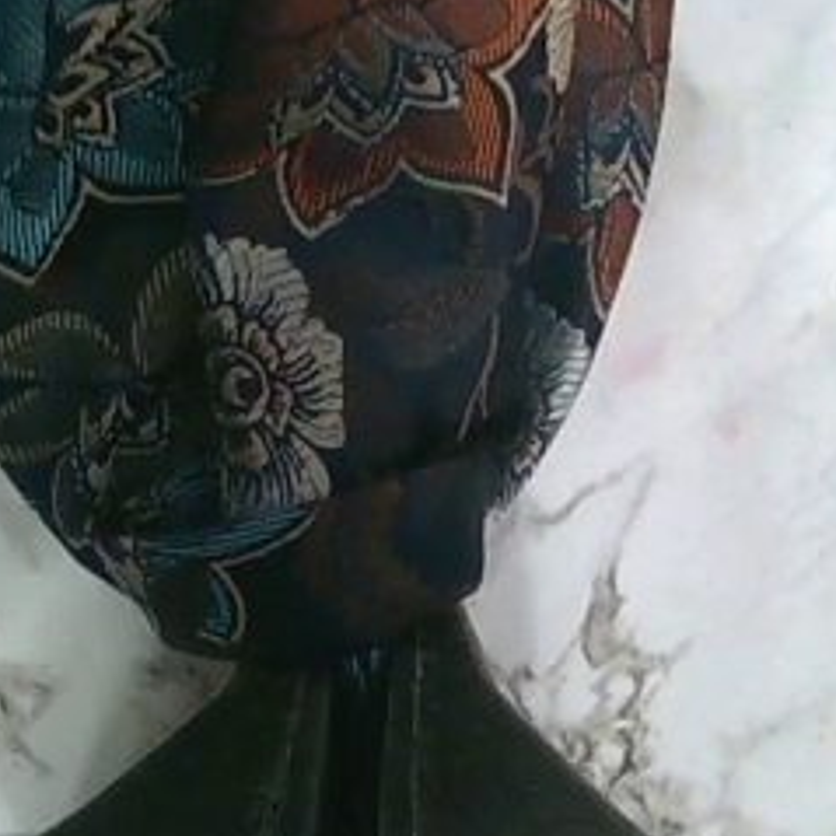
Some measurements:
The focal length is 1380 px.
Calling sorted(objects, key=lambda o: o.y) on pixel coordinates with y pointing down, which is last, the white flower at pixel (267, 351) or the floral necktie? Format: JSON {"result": "the white flower"}
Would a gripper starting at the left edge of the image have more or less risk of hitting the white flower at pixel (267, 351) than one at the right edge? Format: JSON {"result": "more"}
